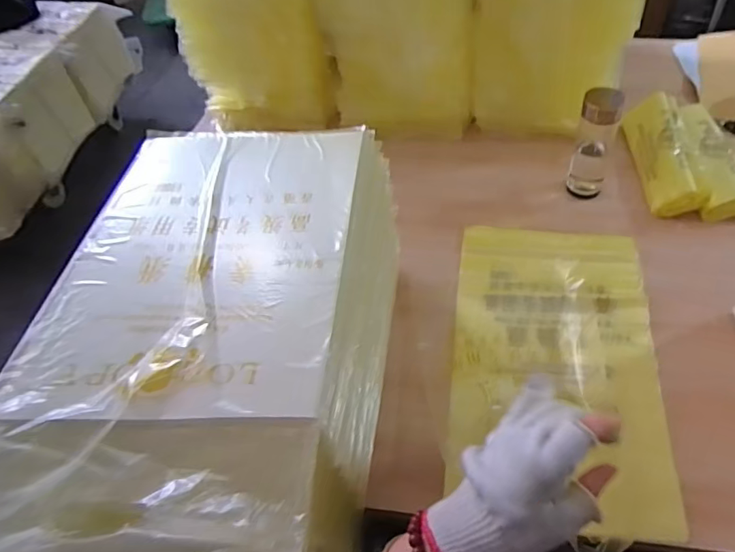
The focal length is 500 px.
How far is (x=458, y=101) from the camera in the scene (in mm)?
1017

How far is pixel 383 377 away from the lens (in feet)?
2.340

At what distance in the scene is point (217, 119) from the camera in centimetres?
121.5

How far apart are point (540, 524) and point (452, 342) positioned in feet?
1.431

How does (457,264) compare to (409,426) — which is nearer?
(409,426)

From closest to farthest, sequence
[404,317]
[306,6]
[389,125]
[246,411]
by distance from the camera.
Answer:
[246,411]
[404,317]
[306,6]
[389,125]

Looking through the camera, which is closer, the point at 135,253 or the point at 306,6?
the point at 135,253

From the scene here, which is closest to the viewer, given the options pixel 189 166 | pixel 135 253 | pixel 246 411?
pixel 246 411

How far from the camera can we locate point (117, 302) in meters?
0.512

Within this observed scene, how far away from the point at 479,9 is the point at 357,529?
0.870 m

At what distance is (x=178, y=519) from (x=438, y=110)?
34.73 inches

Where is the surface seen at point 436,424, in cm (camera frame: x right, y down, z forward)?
(9.7, 20.2, 66.4)

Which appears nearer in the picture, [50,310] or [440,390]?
[50,310]

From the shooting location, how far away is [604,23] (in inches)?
34.28

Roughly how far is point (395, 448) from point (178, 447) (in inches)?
12.73

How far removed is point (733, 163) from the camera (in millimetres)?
820

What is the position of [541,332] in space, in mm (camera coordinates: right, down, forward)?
(265, 86, 720)

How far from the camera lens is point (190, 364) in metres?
0.451

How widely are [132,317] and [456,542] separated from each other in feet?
1.202

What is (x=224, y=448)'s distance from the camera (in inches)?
16.16

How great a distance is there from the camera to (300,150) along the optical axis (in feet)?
2.076

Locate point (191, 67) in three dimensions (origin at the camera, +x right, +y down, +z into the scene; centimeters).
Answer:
(-34.1, -42.0, 110.6)

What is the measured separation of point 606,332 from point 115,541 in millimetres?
633
